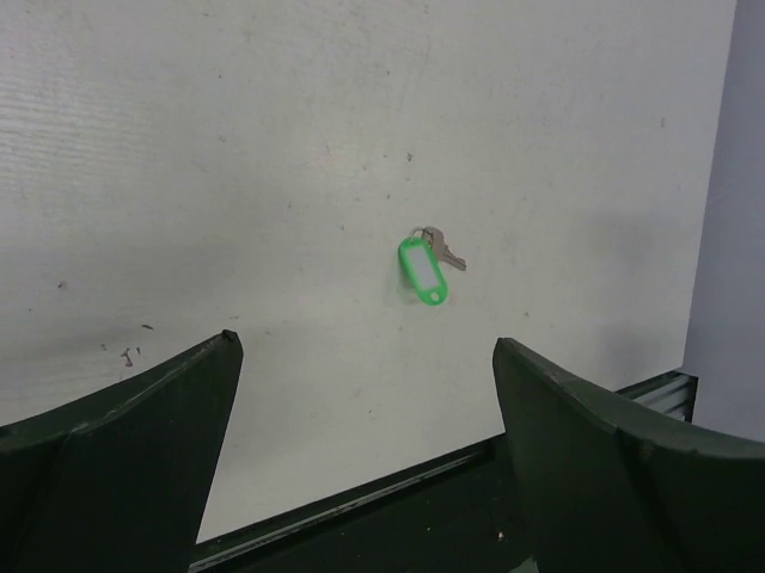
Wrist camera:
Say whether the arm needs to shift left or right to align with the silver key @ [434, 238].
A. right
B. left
A
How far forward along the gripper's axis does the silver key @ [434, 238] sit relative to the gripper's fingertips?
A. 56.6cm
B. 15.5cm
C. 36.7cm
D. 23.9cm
B
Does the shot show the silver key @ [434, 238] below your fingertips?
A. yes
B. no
B
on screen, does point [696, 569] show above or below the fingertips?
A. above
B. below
B
